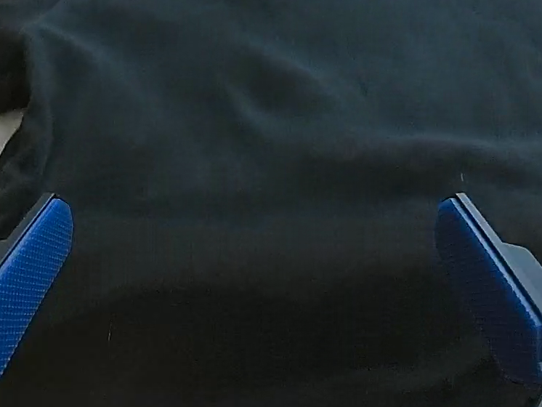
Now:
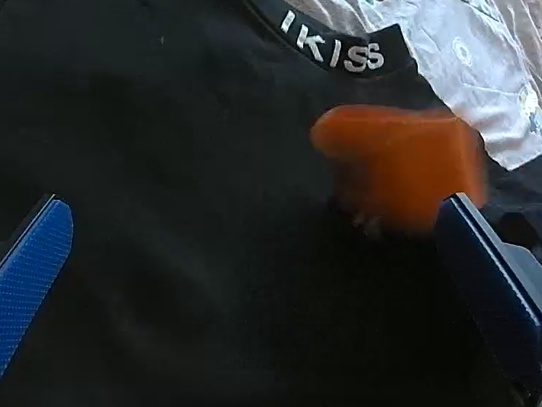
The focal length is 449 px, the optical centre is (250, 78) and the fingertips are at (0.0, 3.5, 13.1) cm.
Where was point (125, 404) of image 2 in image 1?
[251, 168]
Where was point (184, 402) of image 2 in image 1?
[308, 164]
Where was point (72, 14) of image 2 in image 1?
out of view
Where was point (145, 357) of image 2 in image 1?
[268, 130]
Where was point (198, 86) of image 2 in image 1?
out of view
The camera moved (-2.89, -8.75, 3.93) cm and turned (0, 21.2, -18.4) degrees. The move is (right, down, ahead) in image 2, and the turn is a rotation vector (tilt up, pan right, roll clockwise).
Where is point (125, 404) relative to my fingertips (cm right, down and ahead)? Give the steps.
Match in image 1: (251, 168)
Lens distortion: too large to triangulate
Depth ≈ 11.9 cm
Right of the camera ≈ -4.3 cm
Down from the camera ≈ 11.1 cm
Offset = (right, down, depth) - fingertips = (-4.3, 11.1, 11.9) - (0.0, 3.5, 13.1) = (-4.3, 7.6, -1.2) cm
Between the fingers? no
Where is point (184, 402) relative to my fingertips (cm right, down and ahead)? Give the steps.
Match in image 1: (308, 164)
Lens distortion: too large to triangulate
Depth ≈ 13.0 cm
Right of the camera ≈ -2.4 cm
Down from the camera ≈ 11.7 cm
Offset = (right, down, depth) - fingertips = (-2.4, 11.7, 13.0) - (0.0, 3.5, 13.1) = (-2.4, 8.2, -0.1) cm
Between the fingers? no
